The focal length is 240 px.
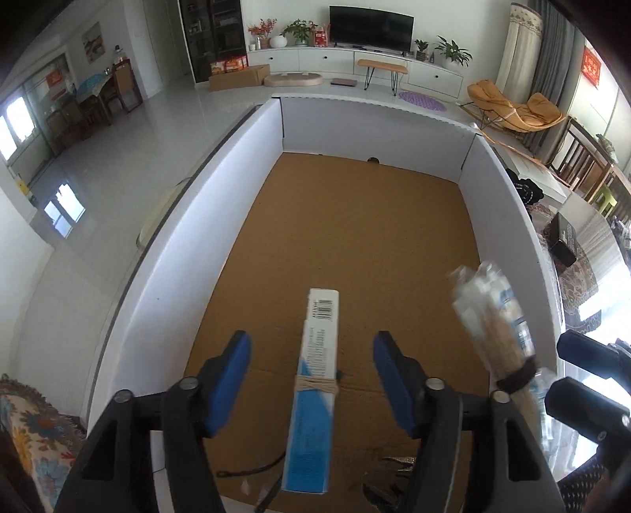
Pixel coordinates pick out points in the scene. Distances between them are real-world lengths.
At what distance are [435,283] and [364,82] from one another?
2677 mm

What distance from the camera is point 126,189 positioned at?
1.27m

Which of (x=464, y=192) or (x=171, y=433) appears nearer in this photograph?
(x=171, y=433)

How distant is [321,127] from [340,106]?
4.7 centimetres

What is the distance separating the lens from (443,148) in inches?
10.99

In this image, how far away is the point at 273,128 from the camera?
295mm

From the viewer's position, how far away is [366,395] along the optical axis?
18.6 cm

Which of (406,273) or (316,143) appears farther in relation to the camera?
(316,143)

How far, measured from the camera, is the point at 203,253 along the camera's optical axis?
206 mm

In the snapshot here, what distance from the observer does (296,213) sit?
0.29 meters

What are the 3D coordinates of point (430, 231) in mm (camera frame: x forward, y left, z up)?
(270, -149, 53)

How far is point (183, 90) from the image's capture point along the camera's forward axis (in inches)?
91.84

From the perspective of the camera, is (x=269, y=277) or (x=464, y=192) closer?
(x=269, y=277)

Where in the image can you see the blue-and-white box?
(316,389)

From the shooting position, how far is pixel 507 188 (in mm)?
183

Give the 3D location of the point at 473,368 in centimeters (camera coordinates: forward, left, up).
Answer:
(18.8, -16.2, -9.3)

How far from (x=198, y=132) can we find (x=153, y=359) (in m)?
1.98

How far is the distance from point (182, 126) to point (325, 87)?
137.5 centimetres
